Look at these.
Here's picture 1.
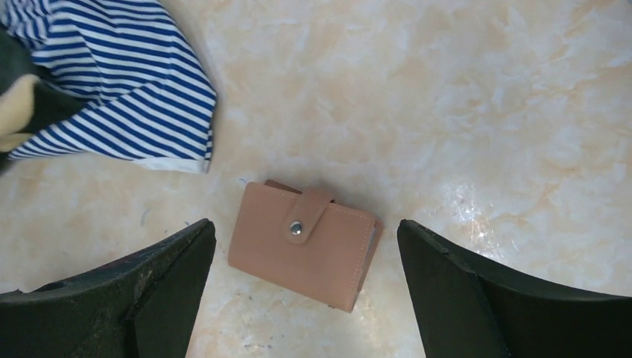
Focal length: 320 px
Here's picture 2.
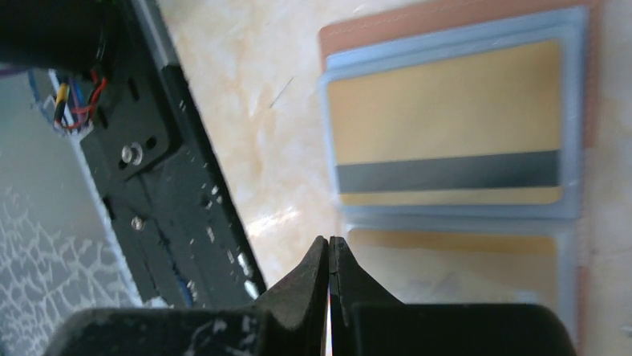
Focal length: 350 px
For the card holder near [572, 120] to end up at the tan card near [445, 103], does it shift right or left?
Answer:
left
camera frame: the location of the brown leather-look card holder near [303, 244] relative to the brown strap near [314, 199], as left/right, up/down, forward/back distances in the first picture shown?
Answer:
left 0.8 cm, down 3.4 cm and forward 0.0 cm
